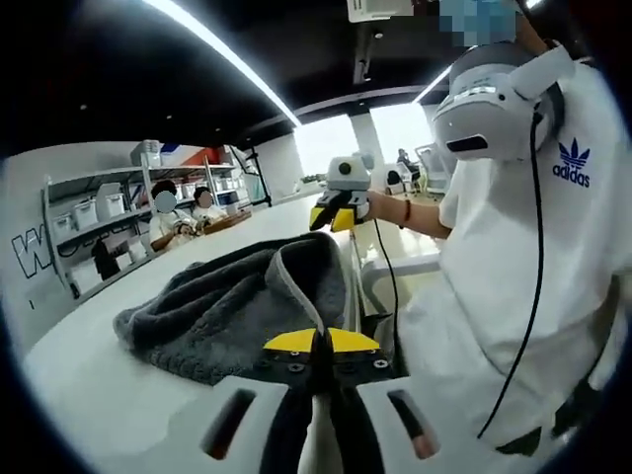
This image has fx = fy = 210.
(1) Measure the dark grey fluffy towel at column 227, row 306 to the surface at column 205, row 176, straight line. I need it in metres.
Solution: Approx. 4.177 m
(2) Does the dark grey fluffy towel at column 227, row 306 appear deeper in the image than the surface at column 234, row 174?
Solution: No
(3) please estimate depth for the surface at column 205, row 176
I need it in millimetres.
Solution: Approx. 3551 mm
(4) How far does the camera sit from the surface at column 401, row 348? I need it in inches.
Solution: Approx. 9.2 in
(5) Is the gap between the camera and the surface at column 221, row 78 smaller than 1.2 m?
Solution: No
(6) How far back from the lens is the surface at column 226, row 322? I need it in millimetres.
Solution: Approx. 175 mm
